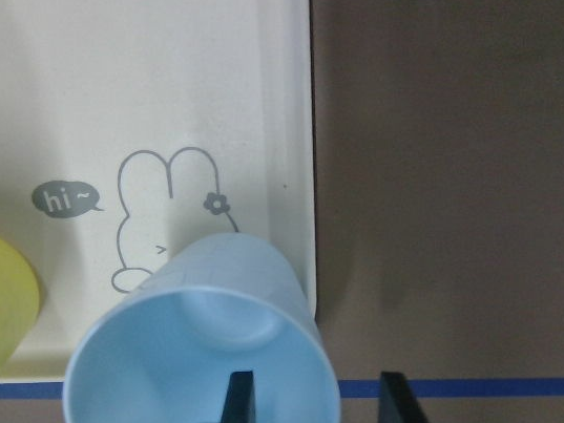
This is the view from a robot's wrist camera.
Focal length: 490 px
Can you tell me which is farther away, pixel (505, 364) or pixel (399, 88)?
Pixel (505, 364).
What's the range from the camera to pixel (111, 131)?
19.8 cm.
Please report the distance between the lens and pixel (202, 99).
19.4 cm.
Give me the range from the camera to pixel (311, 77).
19.3 cm.
